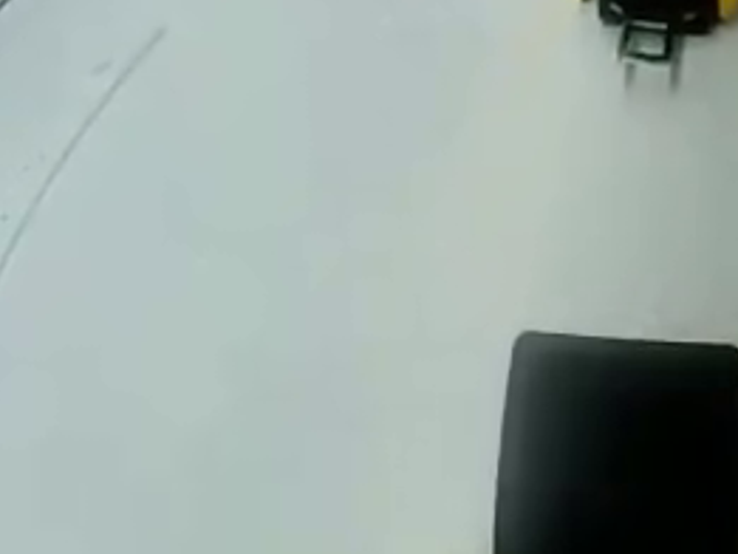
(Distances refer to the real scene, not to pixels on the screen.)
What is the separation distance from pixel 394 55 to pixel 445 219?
10.2 cm

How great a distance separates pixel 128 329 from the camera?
0.656 ft

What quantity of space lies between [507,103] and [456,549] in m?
0.154

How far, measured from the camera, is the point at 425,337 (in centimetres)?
16.2

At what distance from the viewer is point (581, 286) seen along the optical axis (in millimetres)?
157

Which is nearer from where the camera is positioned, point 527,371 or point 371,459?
point 527,371

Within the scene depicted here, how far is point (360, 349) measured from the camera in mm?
167

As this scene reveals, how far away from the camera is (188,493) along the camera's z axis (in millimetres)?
158

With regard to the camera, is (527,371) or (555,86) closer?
(527,371)

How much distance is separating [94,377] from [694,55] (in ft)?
0.832

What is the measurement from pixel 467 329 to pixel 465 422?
27 mm

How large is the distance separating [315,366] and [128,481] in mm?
70

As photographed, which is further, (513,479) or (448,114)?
(448,114)

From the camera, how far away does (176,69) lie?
30.3cm

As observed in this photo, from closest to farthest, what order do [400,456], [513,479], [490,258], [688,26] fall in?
[513,479], [400,456], [490,258], [688,26]

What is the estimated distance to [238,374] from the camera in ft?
0.573

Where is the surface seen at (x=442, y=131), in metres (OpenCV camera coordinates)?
(0.024, -0.051, 0.209)

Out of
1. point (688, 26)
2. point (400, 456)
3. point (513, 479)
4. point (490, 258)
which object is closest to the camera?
point (513, 479)

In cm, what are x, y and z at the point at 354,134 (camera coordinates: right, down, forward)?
(-0.7, -5.2, 22.2)

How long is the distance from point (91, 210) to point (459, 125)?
0.165 m

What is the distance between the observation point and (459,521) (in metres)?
0.131

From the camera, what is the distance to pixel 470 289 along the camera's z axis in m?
0.167

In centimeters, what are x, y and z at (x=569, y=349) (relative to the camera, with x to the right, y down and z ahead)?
(4.3, 1.6, 12.3)
